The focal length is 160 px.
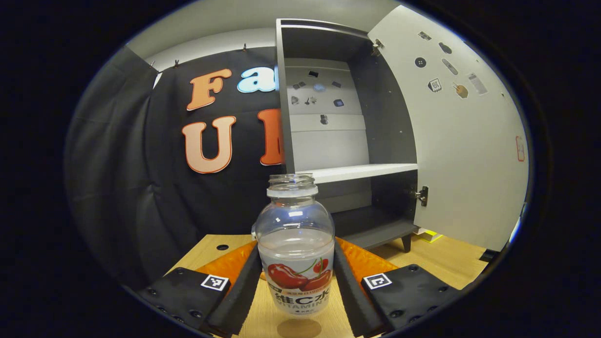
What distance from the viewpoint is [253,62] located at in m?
0.70

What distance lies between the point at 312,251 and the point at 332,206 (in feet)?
1.39

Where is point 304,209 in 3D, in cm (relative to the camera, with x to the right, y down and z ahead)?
(0.3, 3.3, 11.1)

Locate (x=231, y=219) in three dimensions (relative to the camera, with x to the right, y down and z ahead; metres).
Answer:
(-0.336, 0.275, 0.682)

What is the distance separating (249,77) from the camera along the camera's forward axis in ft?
2.23

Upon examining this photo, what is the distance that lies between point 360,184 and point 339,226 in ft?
0.64

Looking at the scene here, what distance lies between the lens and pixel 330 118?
523 mm

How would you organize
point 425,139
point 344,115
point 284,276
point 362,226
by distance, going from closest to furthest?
point 284,276 → point 425,139 → point 362,226 → point 344,115

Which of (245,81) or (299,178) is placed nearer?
(299,178)

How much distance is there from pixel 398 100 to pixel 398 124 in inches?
3.08

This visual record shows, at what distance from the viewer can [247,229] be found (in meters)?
0.70

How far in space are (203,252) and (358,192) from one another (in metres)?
0.63

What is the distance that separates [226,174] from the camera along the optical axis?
661 millimetres

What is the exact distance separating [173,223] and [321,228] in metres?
0.97

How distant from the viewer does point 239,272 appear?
8.2cm

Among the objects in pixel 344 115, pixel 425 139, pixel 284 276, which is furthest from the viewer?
pixel 344 115

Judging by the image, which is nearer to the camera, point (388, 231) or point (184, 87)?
point (388, 231)

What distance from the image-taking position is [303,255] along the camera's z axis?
3.73 inches

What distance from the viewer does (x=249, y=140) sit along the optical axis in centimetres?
67.0

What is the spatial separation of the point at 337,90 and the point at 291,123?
254 mm

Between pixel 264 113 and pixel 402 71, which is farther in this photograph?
pixel 264 113

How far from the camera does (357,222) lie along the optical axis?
39.1 centimetres

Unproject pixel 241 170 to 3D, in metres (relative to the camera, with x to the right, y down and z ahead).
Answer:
(-0.265, 0.006, 0.672)
